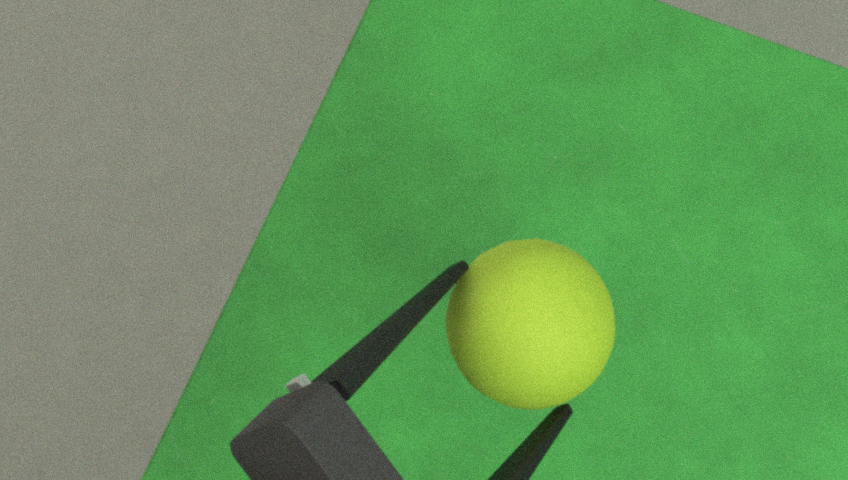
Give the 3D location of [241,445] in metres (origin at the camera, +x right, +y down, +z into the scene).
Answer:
(-0.076, 0.085, 0.761)

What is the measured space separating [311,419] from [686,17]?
1.398ft

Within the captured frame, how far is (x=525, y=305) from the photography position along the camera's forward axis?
0.822 m

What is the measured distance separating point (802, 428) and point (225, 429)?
30.6 centimetres

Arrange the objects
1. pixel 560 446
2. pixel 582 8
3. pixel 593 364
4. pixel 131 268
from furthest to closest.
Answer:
pixel 131 268, pixel 582 8, pixel 560 446, pixel 593 364

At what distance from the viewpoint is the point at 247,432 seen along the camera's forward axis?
756 mm

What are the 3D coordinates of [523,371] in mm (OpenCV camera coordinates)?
(45, 59, 826)

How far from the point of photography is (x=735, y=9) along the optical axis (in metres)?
2.011

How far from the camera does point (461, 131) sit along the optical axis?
1034mm

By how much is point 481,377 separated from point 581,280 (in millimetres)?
64

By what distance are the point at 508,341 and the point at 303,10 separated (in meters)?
1.236

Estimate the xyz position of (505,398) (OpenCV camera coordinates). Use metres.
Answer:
(0.037, 0.073, 0.842)

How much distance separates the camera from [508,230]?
1012mm

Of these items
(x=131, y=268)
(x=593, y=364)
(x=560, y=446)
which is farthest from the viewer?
(x=131, y=268)

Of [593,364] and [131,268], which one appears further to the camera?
[131,268]

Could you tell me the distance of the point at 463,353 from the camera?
33.08 inches

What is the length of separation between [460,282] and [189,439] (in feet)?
0.669

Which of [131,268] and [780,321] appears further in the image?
[131,268]

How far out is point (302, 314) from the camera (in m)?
0.994

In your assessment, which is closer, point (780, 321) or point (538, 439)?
point (538, 439)

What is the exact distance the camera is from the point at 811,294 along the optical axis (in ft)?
3.276

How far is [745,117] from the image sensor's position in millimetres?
1037

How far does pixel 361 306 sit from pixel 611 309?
18.9 centimetres
